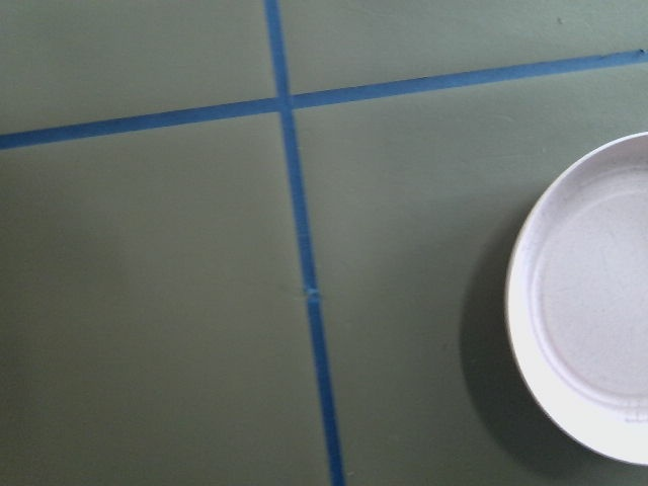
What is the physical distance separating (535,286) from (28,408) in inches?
14.22

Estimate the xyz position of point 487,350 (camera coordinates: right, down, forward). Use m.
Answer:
(0.118, 0.076, 0.342)

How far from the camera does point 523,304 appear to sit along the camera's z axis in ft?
1.074

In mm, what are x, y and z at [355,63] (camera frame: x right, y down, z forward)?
(22, -129, 332)

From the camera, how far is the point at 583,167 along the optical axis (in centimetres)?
32.6

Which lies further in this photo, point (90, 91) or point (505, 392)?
point (505, 392)

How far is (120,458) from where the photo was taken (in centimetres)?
32.5

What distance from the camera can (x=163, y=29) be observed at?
0.323 meters

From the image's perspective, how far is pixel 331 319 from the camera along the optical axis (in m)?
0.333

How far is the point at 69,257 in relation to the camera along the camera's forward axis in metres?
0.321

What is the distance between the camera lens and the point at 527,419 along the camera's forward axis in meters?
0.345

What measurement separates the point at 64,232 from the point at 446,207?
10.45 inches

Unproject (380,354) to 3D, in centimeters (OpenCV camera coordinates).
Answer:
(4.0, 7.8, 33.6)

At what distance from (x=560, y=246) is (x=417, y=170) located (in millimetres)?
116

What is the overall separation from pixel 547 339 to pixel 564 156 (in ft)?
0.437

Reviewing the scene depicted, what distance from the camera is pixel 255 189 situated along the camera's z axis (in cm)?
32.8

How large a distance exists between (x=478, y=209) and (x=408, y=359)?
0.119m

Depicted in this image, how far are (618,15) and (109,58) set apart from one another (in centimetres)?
36.6

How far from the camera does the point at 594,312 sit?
1.114 feet
